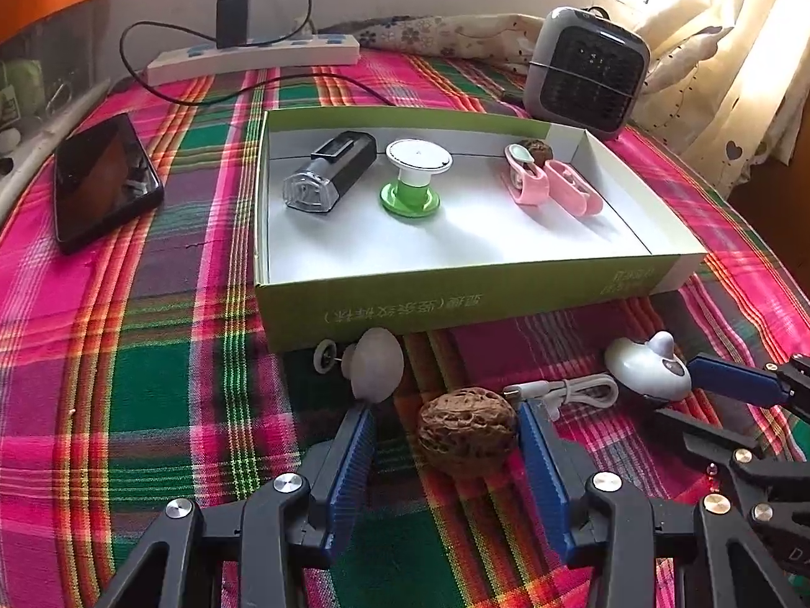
<question>Suppose the image were accidentally flipped horizontally. Would the power strip then show up to the right or left of the green-and-white spool?</question>
<answer>right</answer>
<question>Would light from a torch held at the black bicycle light have to travel right or left across the picture to reach the brown walnut?</question>
<answer>right</answer>
<question>In top-left-origin pixel coordinates, would checking whether the y of the black bicycle light is below the y of the power strip numerically return true?</question>
<answer>no</answer>
<question>Would sliding the pale mushroom-shaped knob a little rightward in the image bring it nearer to the brown walnut?</question>
<answer>yes</answer>
<question>For a time-of-flight sensor at the lens, would the power strip or the green-and-white spool return its echo earlier? Answer the power strip or the green-and-white spool.</question>
<answer>the green-and-white spool</answer>
<question>With x increasing toward the image's left edge, which of the pale mushroom-shaped knob or the power strip has the larger x?</question>
<answer>the power strip</answer>
